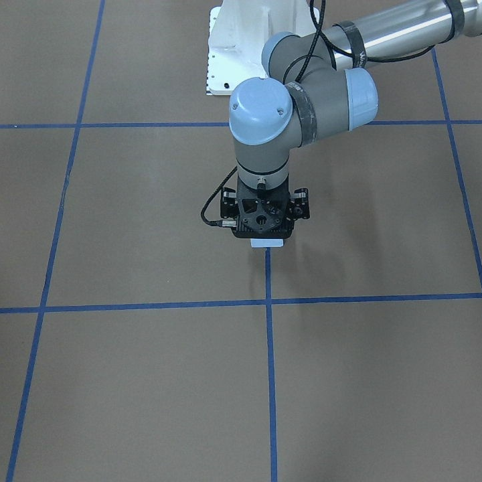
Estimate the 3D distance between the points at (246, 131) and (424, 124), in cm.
59.3
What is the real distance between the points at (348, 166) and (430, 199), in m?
0.180
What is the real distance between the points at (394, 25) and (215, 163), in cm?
44.0
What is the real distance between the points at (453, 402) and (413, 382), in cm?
7.3
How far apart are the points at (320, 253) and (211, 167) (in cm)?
28.9
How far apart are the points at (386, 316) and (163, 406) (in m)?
0.410
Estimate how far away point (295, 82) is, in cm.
62.2
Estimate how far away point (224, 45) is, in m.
1.052
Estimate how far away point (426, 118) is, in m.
1.025
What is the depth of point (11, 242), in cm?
85.6
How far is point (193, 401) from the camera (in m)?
0.759
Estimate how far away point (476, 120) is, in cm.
102.8
